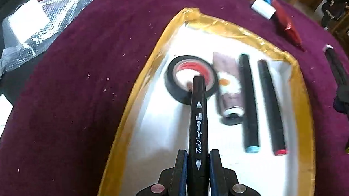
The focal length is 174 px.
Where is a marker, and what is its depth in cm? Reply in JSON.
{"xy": [198, 146], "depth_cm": 11.8}
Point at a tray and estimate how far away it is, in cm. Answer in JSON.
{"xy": [128, 124], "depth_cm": 12.6}
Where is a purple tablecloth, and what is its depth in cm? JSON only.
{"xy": [82, 78], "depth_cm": 16.4}
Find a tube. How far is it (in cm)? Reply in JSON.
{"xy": [228, 87], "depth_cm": 19.3}
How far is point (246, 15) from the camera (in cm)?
33.9
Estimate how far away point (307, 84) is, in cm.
28.9
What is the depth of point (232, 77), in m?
0.203
